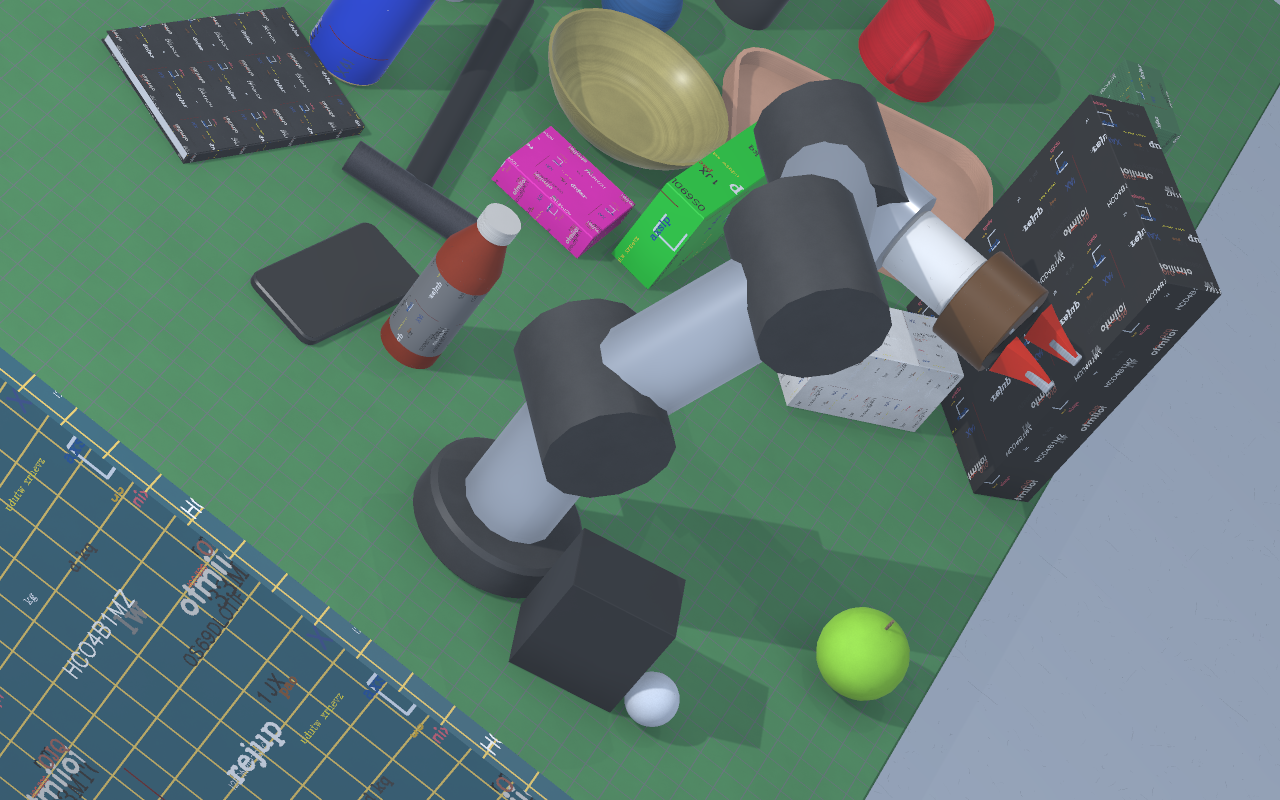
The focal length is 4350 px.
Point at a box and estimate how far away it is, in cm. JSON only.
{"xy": [563, 191], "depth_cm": 344.6}
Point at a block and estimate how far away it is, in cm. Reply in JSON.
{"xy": [597, 620], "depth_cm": 307.3}
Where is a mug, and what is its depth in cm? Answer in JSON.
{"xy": [924, 44], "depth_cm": 376.4}
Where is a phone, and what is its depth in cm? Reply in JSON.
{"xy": [335, 283], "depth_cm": 326.2}
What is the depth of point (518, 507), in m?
3.12
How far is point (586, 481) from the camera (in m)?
3.08
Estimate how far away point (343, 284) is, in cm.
326.6
